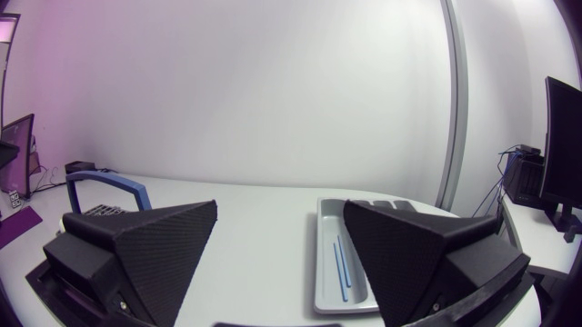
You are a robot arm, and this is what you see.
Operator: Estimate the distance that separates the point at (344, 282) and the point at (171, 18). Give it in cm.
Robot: 109.1 centimeters
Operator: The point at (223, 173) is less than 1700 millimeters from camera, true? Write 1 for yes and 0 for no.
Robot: 1
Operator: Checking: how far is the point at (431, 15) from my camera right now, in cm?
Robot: 61.6 centimeters
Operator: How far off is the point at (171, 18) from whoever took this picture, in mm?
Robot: 675 millimeters
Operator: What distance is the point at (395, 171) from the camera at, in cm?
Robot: 79.4 centimeters
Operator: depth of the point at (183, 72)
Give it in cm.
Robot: 73.5 centimeters
